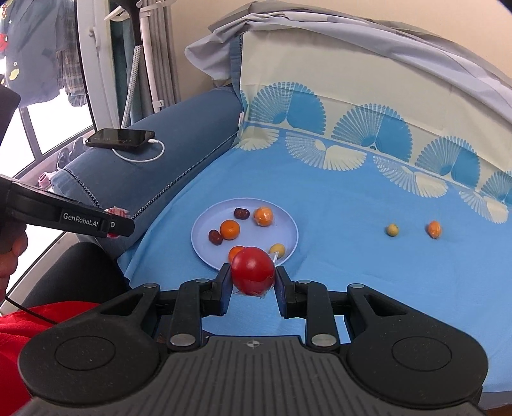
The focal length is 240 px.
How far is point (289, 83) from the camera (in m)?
0.694
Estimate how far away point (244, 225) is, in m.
0.481
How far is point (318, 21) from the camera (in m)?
0.558
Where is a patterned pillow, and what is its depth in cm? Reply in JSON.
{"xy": [352, 96], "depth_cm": 63.9}
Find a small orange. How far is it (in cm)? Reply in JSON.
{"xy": [434, 229], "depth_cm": 43.9}
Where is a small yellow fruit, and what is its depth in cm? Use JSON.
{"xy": [391, 230], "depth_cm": 45.0}
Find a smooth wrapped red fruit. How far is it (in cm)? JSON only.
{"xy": [253, 269], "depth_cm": 12.1}
